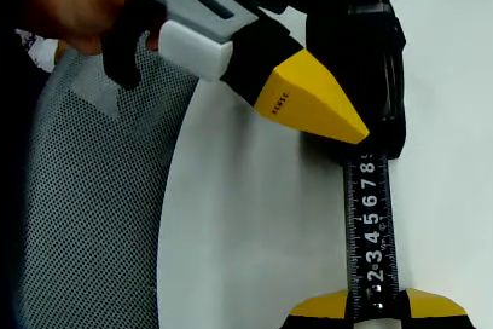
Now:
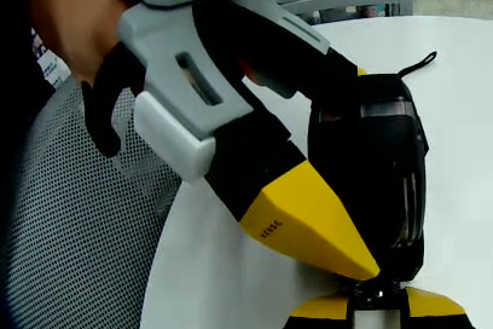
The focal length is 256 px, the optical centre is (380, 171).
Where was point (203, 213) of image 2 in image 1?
[208, 138]
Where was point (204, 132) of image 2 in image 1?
[224, 37]
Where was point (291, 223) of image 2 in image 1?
[297, 92]
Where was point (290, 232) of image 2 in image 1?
[295, 102]
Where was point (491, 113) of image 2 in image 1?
[471, 26]
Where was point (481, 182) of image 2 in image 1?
[461, 82]
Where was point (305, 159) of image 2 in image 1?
[304, 48]
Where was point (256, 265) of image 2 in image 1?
[262, 170]
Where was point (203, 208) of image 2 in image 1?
[208, 134]
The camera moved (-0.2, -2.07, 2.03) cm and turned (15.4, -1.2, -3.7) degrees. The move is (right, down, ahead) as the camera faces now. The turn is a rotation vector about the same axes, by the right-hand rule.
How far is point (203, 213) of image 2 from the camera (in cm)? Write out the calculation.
Same point in image 1: (208, 138)
Lens distortion: too large to triangulate
Depth ~ 16.0 cm
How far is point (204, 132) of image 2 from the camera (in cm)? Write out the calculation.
Same point in image 1: (224, 37)
Lens distortion: too large to triangulate
Depth ~ 6.0 cm
